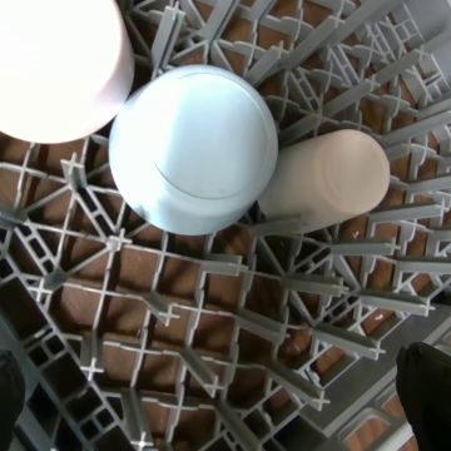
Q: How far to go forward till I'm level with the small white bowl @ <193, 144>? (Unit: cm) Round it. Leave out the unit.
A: 18
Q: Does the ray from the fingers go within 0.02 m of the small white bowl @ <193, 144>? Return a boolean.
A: True
